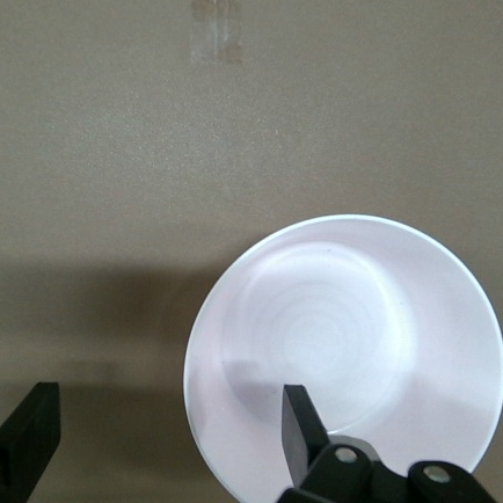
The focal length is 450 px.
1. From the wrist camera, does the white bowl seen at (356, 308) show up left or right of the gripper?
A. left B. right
B. right
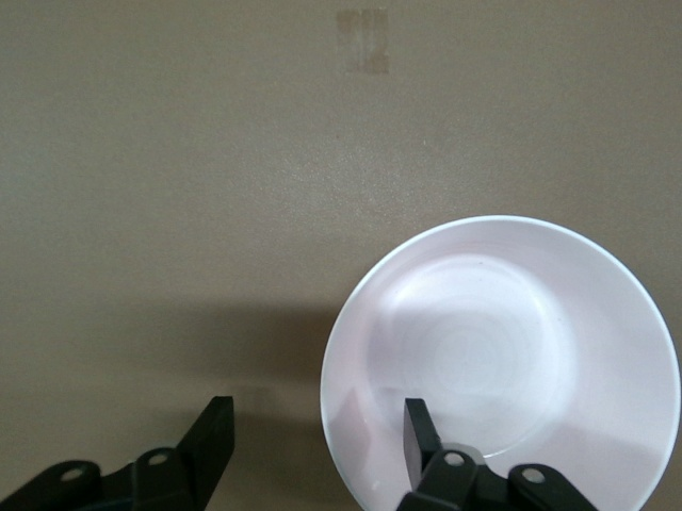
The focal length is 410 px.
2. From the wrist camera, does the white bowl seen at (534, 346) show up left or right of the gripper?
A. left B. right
B. right
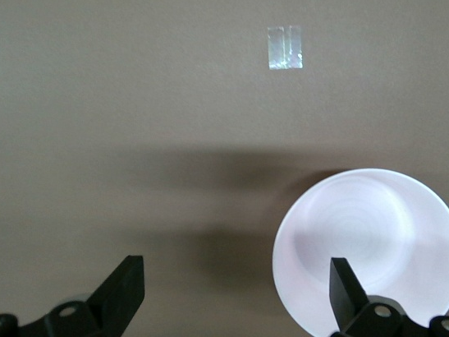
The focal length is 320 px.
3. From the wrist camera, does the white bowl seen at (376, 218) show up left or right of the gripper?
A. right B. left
A. right
